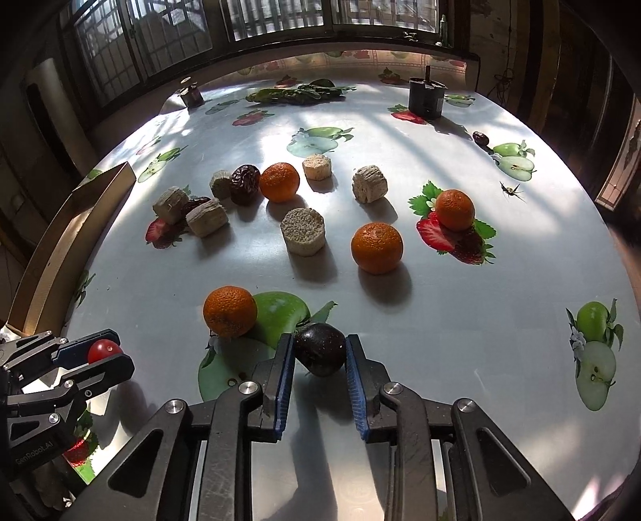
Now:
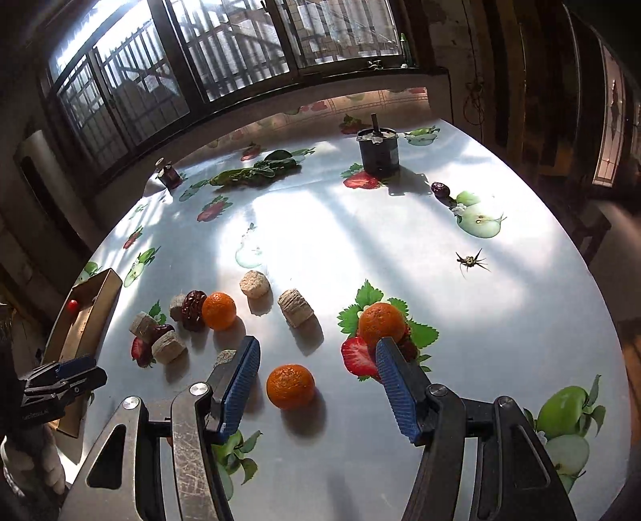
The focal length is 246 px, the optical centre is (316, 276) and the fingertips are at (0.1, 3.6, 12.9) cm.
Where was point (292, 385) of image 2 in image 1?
[389, 238]
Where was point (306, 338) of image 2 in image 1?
[378, 214]
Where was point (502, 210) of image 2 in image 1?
[532, 165]
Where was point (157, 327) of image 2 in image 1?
[191, 201]
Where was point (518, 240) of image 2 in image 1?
[546, 188]
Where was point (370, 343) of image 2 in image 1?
[447, 222]
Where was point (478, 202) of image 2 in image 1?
[512, 155]
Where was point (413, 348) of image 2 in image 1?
[478, 237]
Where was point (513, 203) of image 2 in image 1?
[543, 163]
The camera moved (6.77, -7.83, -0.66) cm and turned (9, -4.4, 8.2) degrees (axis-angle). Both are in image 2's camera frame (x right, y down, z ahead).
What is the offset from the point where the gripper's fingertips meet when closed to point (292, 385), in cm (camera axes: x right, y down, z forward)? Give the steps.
Match in image 1: (389, 238)
Lens distortion: too large to triangulate
Depth by eye ≈ 14.8 cm
Right of the camera ≈ -1.5 cm
Down from the camera ≈ 7.1 cm
From the fingertips = (right, down, depth) − fingertips = (-1.5, 7.1, 14.8) − (0.1, 3.6, 12.9) = (-1.6, 3.5, 1.9) cm
Is that point where the fingertips would close? no
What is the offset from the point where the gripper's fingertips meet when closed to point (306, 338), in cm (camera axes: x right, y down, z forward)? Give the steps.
Match in image 1: (378, 214)
Lens distortion: small
Corrected for the turn = (378, 214) rotated by (-9, 4.4, -8.2) degrees = (390, 243)
Disparity in y = 243 − 338 = -95 px
Pixels from centre = 243 − 276 = -33 px
Depth = (focal length × move down − pixels from centre × move ahead) / disparity = (246 × (-7.83) − (-33) × (-0.66)) / (-95) = (-1926.18 − 21.78) / (-95) = -1947.96 / (-95) = 20.5 cm
Right of the camera = (x − centre x) × depth / focal length = (306 − 316) × 20.5 / 246 = -0.8 cm
Down from the camera = (y − centre y) × depth / focal length = (338 − 276) × 20.5 / 246 = 5.2 cm
From the fingertips = (right, down, depth) − fingertips = (-0.8, 5.2, 20.5) − (0.1, 3.6, 12.9) = (-0.9, 1.6, 7.6) cm
Is that point where the fingertips would close? no
